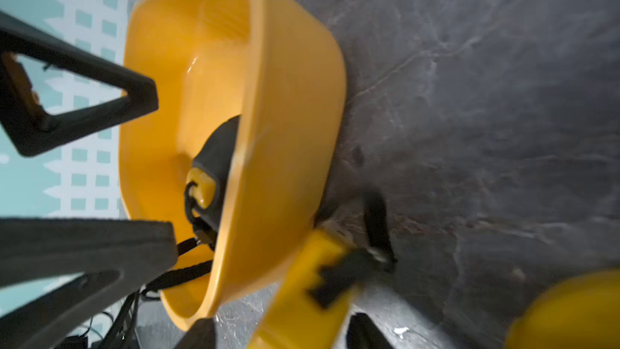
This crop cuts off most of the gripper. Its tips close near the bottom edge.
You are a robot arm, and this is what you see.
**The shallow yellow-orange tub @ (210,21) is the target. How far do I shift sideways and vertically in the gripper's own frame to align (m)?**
The gripper should go 0.057 m to the left and 0.114 m up.

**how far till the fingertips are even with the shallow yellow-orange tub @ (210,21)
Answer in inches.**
6.7 in more.

